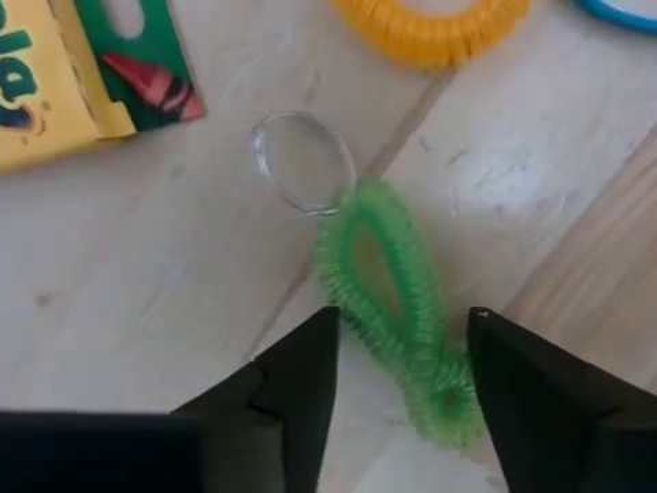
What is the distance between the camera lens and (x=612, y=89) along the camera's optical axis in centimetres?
9.6

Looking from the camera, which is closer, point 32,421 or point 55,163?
point 32,421

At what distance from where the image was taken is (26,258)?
0.369ft

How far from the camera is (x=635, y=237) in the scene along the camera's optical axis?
102mm

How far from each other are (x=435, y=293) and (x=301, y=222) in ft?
0.120

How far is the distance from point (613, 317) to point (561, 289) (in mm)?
16

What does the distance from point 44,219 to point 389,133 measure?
0.277ft

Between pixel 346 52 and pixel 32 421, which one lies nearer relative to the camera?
pixel 32 421

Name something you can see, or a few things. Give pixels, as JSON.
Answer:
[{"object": "orange coiled band", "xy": [433, 25]}, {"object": "small clear ring", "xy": [299, 162]}, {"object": "green coiled band", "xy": [389, 308]}]

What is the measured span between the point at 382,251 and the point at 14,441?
0.259ft

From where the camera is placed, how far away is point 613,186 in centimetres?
10.0

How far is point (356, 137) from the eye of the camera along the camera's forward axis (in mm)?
102

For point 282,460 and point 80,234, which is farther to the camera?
point 80,234

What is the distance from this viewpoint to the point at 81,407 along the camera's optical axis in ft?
0.393

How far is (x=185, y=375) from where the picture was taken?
0.382 ft

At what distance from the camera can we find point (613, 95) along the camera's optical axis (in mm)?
96

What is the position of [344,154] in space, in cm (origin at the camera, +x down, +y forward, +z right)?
(-2.1, 10.3, 0.4)

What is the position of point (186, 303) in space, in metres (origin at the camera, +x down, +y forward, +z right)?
(0.014, 0.113, -0.035)
